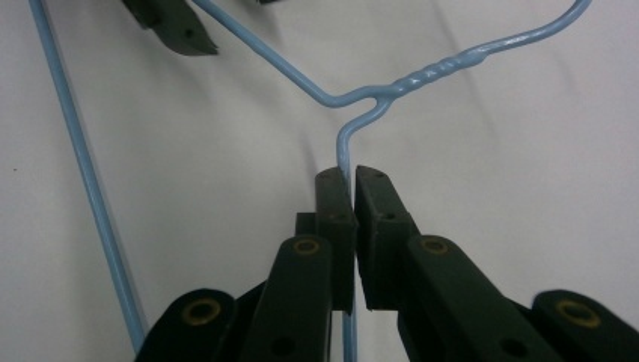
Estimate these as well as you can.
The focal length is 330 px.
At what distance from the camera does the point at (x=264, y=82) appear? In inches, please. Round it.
about 6 in
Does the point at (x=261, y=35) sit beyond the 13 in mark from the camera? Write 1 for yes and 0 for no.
0
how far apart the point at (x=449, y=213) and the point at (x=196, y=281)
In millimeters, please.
about 110 mm
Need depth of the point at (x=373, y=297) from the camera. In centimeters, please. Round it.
about 8 cm
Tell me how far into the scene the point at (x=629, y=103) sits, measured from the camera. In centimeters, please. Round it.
about 16 cm
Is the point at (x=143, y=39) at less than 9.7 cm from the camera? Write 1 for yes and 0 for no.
0
